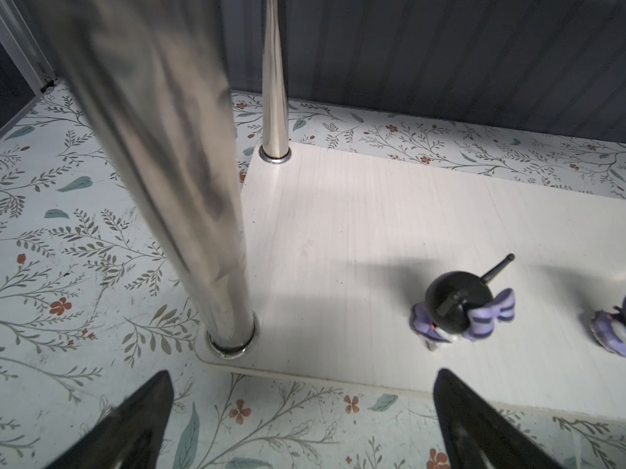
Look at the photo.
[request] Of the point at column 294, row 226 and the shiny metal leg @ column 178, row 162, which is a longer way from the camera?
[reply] the point at column 294, row 226
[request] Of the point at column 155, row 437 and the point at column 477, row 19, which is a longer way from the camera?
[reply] the point at column 477, row 19
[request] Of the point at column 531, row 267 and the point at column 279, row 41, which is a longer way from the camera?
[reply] the point at column 531, row 267
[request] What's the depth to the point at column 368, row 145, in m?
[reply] 0.391 m
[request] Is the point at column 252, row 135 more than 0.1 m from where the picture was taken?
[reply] yes
